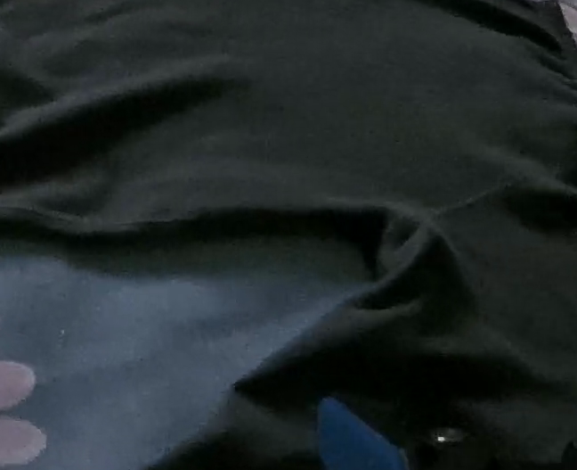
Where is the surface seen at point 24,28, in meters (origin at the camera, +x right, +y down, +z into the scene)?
(-0.124, -0.101, 0.291)

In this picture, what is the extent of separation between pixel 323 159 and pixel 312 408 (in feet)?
0.387

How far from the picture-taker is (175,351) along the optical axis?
0.235 meters

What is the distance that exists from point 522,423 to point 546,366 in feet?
0.113

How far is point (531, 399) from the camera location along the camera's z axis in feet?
0.920

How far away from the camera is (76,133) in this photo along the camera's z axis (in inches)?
10.45

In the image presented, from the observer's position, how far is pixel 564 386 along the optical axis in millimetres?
293

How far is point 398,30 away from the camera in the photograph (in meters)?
0.390

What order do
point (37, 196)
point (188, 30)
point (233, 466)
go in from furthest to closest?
point (188, 30)
point (37, 196)
point (233, 466)

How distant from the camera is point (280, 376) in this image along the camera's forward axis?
23.6cm

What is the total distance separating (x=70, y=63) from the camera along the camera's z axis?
28.7 centimetres

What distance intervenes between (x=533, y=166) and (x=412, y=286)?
142 millimetres

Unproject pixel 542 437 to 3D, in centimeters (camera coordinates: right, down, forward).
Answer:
(11.7, 8.8, 27.3)

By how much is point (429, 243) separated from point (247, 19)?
0.521 feet

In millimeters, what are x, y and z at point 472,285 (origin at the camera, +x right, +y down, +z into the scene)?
(86, 23, 298)

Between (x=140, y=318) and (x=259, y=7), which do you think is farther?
(x=259, y=7)

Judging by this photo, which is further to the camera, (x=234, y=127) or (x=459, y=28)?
(x=459, y=28)

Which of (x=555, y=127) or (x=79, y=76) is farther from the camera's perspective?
(x=555, y=127)

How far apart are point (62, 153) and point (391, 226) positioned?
0.141 metres

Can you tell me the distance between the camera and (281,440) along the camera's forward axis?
0.744 feet

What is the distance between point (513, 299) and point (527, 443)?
69 mm

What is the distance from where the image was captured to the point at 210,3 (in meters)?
0.343

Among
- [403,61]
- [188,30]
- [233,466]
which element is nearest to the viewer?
[233,466]
